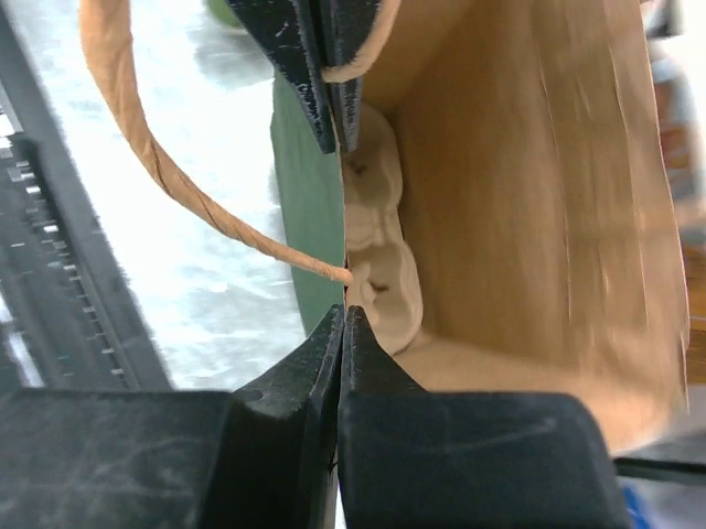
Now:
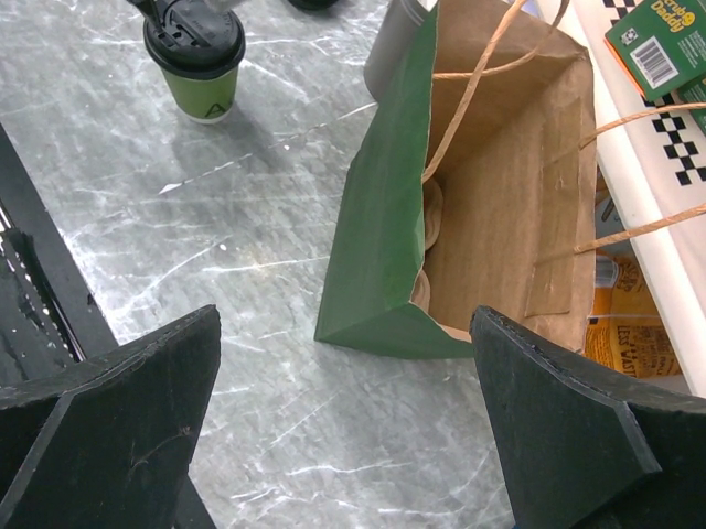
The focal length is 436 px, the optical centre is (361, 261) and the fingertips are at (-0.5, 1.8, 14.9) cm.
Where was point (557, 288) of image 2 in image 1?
[616, 284]
